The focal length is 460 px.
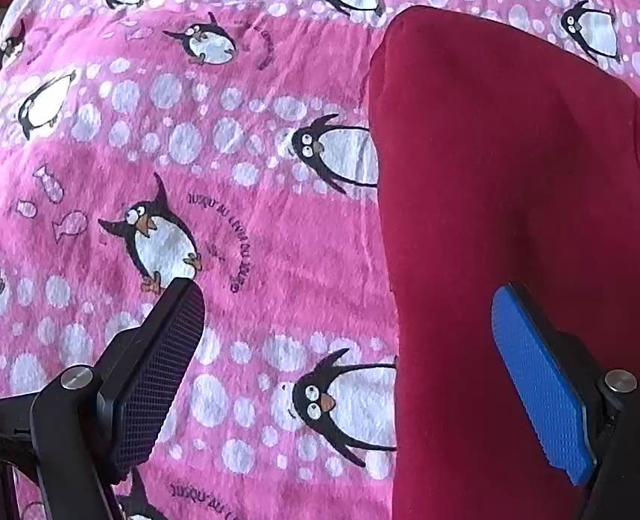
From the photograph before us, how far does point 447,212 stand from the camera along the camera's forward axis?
0.549 ft

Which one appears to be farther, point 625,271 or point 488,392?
point 625,271

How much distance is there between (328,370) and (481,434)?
7.9 centimetres

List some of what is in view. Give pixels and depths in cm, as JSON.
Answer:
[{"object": "big pink penguin blanket", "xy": [219, 165], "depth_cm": 23.6}]

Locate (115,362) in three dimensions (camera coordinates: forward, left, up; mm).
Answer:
(82, 39, -21)

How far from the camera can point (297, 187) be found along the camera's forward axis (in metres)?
0.235

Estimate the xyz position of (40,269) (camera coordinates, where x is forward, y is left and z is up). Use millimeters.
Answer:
(192, 134, -10)

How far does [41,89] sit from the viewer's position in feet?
0.817

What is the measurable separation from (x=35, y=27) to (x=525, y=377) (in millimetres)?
415

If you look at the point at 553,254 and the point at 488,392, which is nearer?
the point at 488,392

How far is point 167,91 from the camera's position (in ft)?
0.791

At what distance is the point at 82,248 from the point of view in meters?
0.203

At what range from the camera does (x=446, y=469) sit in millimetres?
136

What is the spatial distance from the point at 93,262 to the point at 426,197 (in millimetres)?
155

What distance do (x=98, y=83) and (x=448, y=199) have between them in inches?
8.22

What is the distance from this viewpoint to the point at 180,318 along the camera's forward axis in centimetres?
10.2

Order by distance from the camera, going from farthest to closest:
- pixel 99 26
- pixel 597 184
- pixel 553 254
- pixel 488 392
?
pixel 99 26
pixel 597 184
pixel 553 254
pixel 488 392

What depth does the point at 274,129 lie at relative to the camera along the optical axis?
0.813ft
